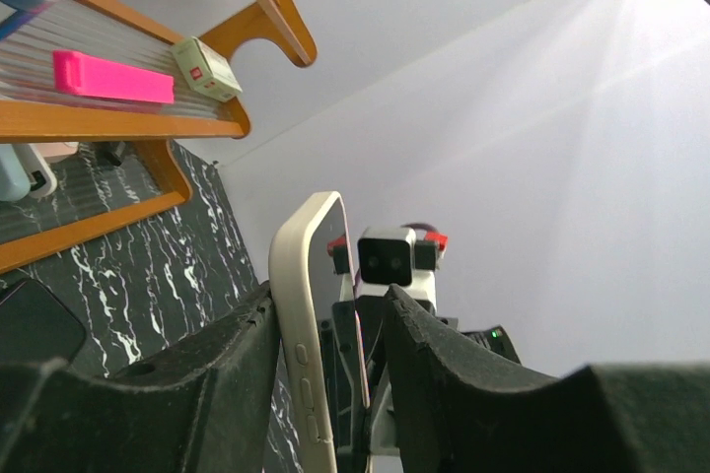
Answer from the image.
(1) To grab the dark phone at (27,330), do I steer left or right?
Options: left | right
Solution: left
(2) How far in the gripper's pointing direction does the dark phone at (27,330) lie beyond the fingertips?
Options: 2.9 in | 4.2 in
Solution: 2.9 in
